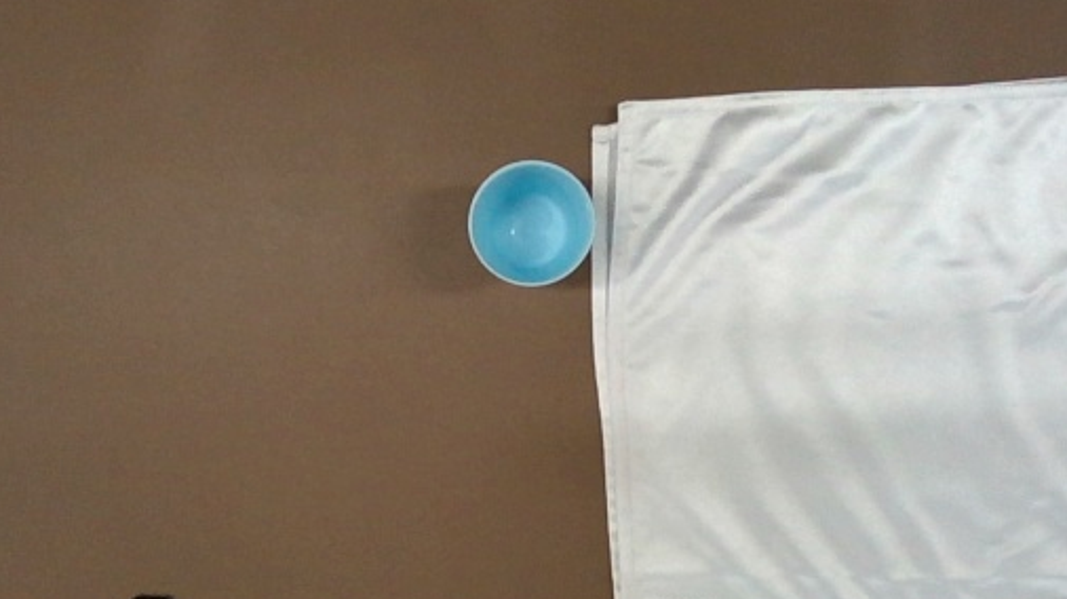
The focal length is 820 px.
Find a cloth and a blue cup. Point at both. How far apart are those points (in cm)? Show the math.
Cloth: at (869, 292), depth ≈ 56.9 cm
Blue cup: at (532, 216), depth ≈ 56.9 cm
Gap across the image ≈ 24.2 cm
Depth gap = 56.9 - 56.9 = 0.0 cm
Straight-line distance = sqrt(gap across the image^2 + depth gap^2) = sqrt(24.2^2 + 0.0^2) = 24.2 cm
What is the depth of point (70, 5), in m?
0.59
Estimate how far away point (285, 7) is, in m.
0.58
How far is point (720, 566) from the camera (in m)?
0.59
